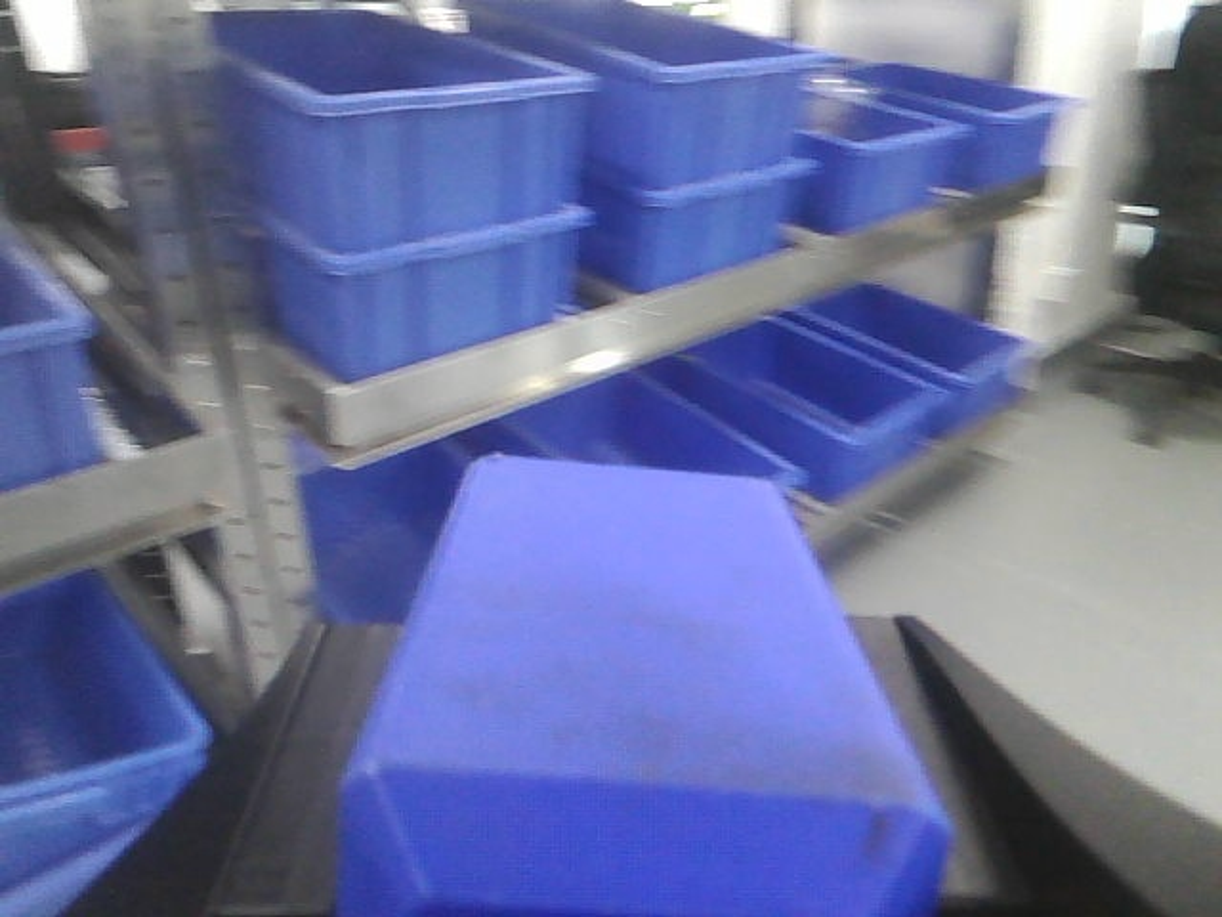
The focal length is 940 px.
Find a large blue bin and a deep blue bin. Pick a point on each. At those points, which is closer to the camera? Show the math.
Large blue bin: pixel (631, 721), depth ≈ 7.7 cm
Deep blue bin: pixel (384, 132), depth ≈ 95.8 cm
Depths: 7.7 < 95.8
Answer: large blue bin
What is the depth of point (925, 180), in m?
1.76
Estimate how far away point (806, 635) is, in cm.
9.0
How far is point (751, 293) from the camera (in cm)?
148.5
